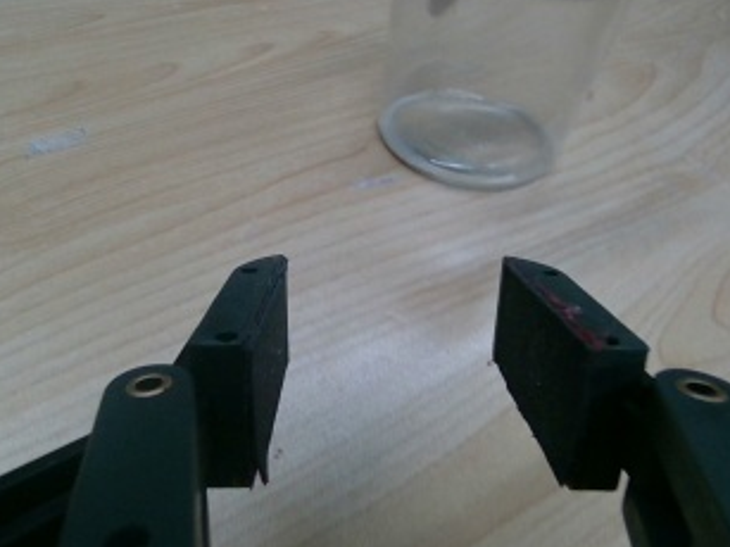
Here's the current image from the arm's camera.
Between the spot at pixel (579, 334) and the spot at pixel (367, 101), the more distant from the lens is the spot at pixel (367, 101).
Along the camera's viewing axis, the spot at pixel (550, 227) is 195 millimetres out.
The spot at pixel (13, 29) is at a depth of 246 millimetres.
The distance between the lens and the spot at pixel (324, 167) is 204 millimetres.
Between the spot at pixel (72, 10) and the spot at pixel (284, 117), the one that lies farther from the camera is the spot at pixel (72, 10).
